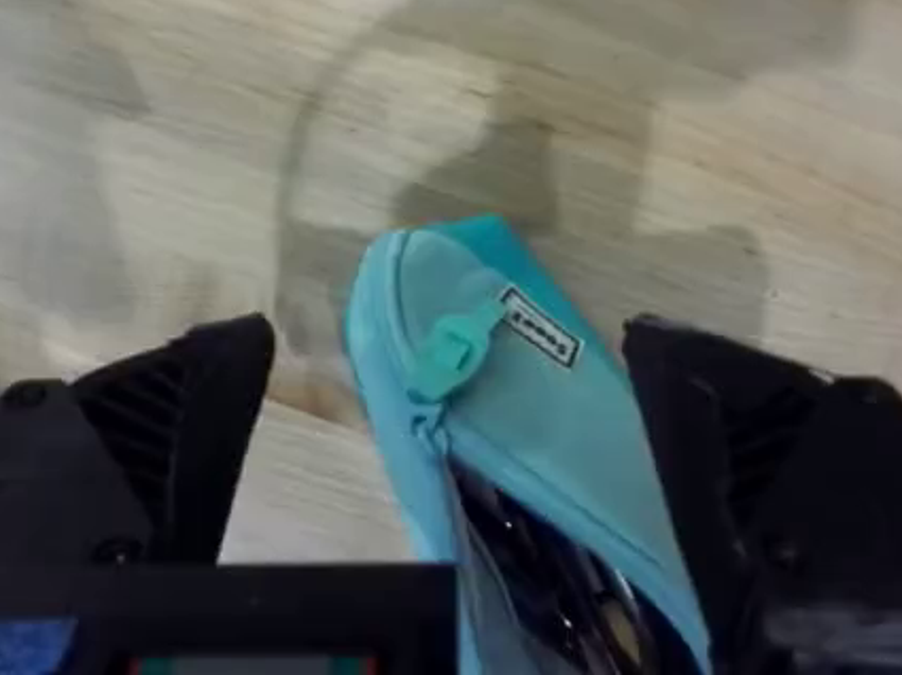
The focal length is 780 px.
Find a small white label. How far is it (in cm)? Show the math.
Location: (531, 323)
Endpoints: (499, 296), (576, 359)
Span in the image = √((576 − 499)² + (359 − 296)²) = 99 px
Actual span ≈ 3.4 cm
Distance = focal length × actual span / span in the image = 780 × 3.4 / 99 = 26.8 cm
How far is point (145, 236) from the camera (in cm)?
31.3
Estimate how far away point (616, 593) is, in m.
0.291
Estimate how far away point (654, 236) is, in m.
0.298
